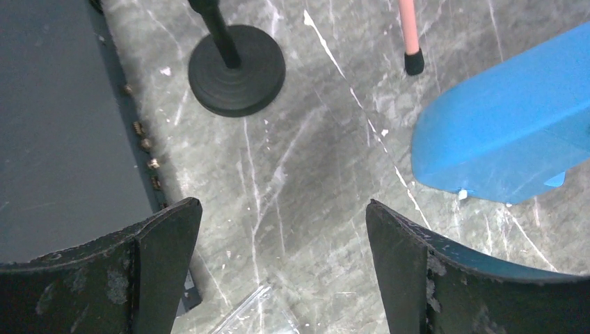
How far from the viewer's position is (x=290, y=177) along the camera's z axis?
31.6 centimetres

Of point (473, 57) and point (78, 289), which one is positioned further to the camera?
point (473, 57)

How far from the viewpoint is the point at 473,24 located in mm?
343

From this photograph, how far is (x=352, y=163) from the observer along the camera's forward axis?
1.037 feet

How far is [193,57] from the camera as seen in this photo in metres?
0.333

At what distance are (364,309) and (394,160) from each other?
0.495 feet

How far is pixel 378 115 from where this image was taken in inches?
12.83

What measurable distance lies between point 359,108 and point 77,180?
0.291 meters

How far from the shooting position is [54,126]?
0.968ft

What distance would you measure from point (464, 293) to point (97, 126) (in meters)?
0.332

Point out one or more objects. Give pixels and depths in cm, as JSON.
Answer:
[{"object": "metronome", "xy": [508, 139], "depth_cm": 19.0}, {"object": "flat dark case", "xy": [62, 125], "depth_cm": 29.5}]

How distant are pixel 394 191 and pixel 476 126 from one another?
113mm

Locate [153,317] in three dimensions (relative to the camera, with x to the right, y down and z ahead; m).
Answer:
(-0.048, 0.050, 0.101)

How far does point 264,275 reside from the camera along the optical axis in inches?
11.69

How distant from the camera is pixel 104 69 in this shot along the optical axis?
305 mm

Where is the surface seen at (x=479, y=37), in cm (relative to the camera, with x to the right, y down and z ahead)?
(21.1, -15.0, 33.9)

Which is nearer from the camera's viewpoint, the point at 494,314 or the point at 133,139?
the point at 494,314

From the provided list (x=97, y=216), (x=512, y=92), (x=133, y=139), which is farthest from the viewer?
(x=133, y=139)
